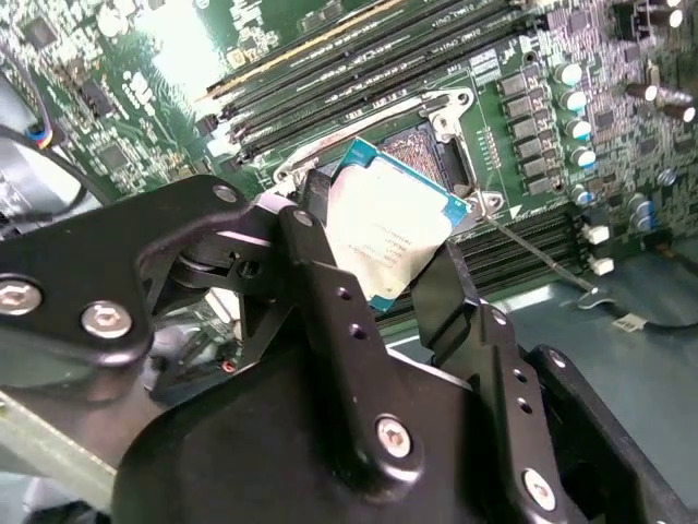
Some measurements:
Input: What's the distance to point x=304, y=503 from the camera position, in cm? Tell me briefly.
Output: Close to 5.7 centimeters.
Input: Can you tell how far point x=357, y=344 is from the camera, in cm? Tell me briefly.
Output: Depth: 7.8 centimeters.
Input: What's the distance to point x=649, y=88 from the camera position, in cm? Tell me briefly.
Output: About 18.4 centimeters.
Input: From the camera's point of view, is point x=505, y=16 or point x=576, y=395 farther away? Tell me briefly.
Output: Point x=505, y=16 is further away.
